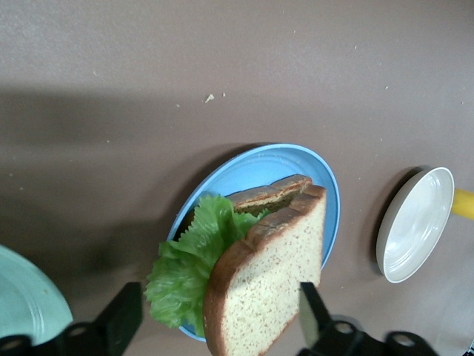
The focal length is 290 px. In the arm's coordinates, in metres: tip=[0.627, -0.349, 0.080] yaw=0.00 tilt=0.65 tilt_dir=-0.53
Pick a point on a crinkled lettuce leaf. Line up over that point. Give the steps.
Crinkled lettuce leaf: pixel (186, 267)
Where the gripper would land: (179, 239)
Error right in the image ≈ 0.000 m
Error up in the image ≈ -0.022 m
Image right, in the arm's axes = (cos(yaw), sin(yaw)) = (cos(0.00), sin(0.00)) = (1.000, 0.000)
Image up, in the arm's axes = (-sin(yaw), cos(yaw)) = (0.000, 1.000)
Move = error right * image right + error up * image up = 0.000 * (1.000, 0.000) + (-0.022) * (0.000, 1.000) = (0.000, -0.022) m
Goal = tip + move = (0.627, -0.349) + (0.000, -0.022) = (0.627, -0.371) m
Length of the move = sqrt(0.000^2 + (-0.022)^2) = 0.022 m
Lined up before the move (within 0.02 m)? 0.022 >= 0.02, so no
